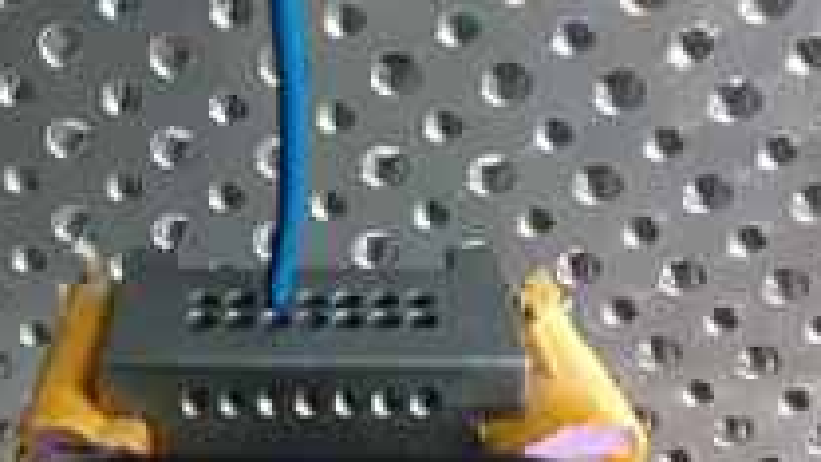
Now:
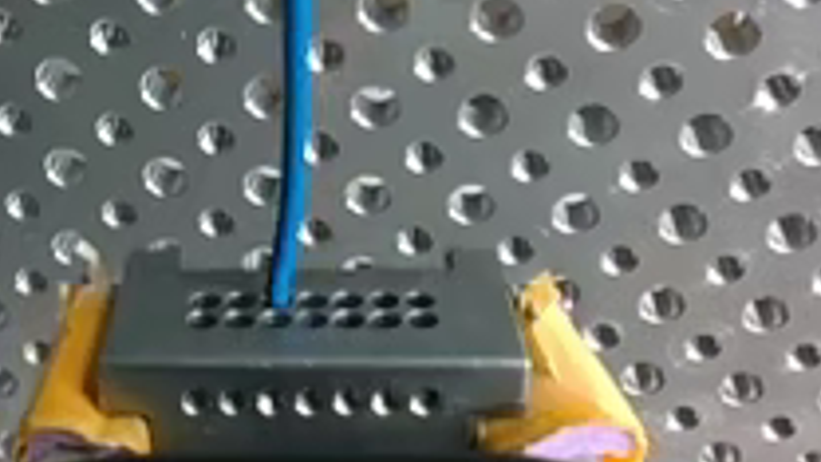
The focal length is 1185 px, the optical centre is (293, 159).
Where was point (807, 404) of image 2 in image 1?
[725, 369]
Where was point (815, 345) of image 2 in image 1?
[732, 309]
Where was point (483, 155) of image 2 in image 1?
[398, 115]
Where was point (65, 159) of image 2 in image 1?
out of view
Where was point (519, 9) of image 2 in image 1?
out of view
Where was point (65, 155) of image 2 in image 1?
out of view
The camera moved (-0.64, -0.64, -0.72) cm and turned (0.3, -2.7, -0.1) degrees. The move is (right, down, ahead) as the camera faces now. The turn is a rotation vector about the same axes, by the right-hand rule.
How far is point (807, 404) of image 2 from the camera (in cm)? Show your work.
Same point in image 1: (725, 369)
Lens distortion: small
Without the rotation = (725, 369) rotated by (-0.3, 2.7, 0.1) degrees = (789, 380)
Shift in y = 380 - 404 = -24 px
Pixels from centre = 380 - 159 = 221 px
Depth = (focal length × move down - pixels from centre × move ahead) / shift = (1185 × (-0.64) - 221 × (-0.72)) / (-24) = (-758.4 - (-159.12)) / (-24) = -599.28 / (-24) = 25.0 cm
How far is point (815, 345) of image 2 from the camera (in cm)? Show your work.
Same point in image 1: (732, 309)
Lens distortion: small
Without the rotation = (732, 309) rotated by (-0.3, 2.7, 0.1) degrees = (797, 319)
Shift in y = 319 - 345 = -26 px
Pixels from centre = 319 - 159 = 160 px
Depth = (focal length × move down - pixels from centre × move ahead) / shift = (1185 × (-0.64) - 160 × (-0.72)) / (-26) = (-758.4 - (-115.2)) / (-26) = -643.2 / (-26) = 24.7 cm
